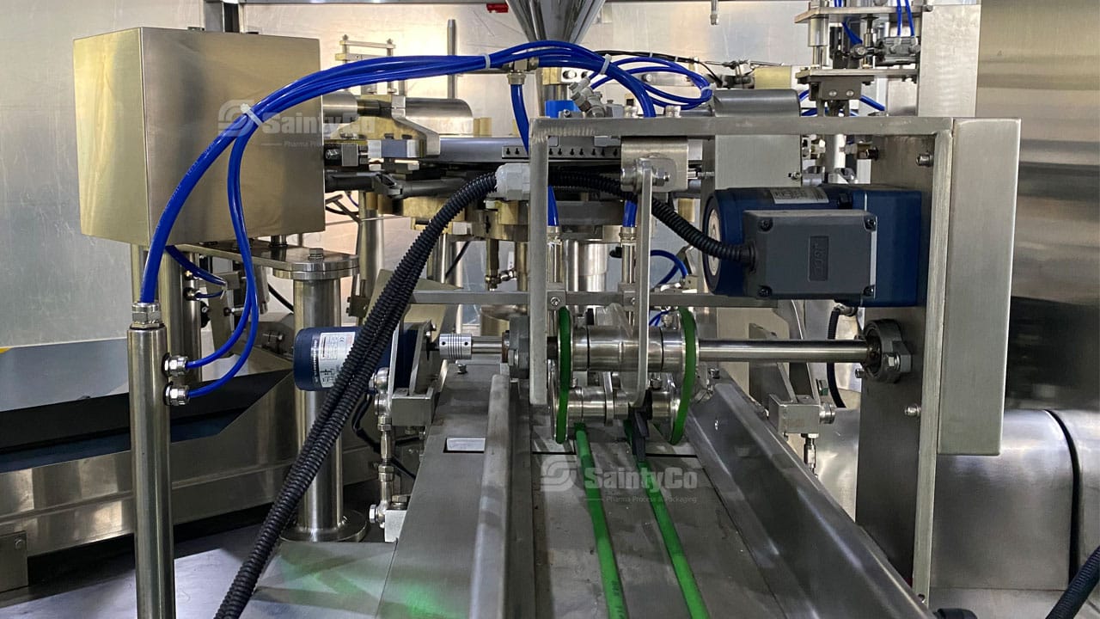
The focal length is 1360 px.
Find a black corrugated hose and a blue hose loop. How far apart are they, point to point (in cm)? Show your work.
Black corrugated hose: at (346, 392), depth ≈ 131.9 cm
Blue hose loop: at (329, 85), depth ≈ 151.7 cm
Offset across the image ≈ 33.4 cm
Depth offset = 151.7 - 131.9 = 19.8 cm
Straight-line distance = √(offset across the image² + depth offset²) = √(33.4² + 19.8²) = 38.8 cm
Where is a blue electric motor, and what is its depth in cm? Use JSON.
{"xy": [866, 199], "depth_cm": 115.5}
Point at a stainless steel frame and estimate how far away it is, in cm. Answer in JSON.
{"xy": [931, 329], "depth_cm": 113.1}
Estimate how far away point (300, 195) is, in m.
1.855
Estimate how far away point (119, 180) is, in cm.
166.9
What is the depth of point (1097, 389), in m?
1.379
